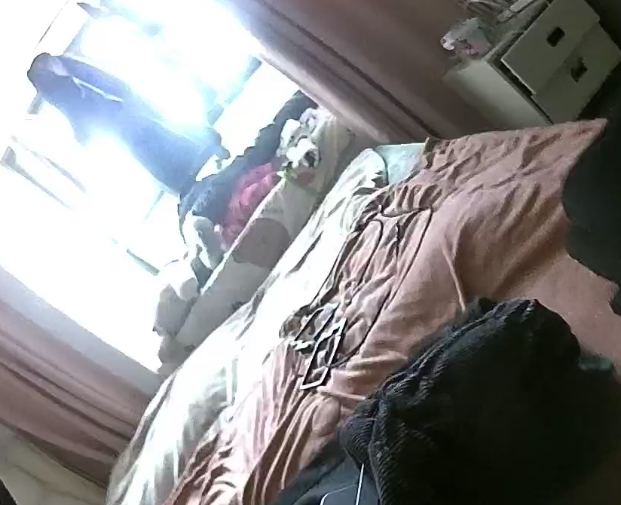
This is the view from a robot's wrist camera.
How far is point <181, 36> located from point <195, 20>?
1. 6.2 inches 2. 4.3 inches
2
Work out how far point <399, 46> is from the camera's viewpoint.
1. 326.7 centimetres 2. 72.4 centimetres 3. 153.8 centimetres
3
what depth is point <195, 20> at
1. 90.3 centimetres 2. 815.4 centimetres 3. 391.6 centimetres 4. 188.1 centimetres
4
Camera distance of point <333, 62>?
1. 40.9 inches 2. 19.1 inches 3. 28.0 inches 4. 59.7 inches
4
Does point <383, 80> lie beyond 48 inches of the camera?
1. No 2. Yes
2
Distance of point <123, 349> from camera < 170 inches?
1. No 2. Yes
2
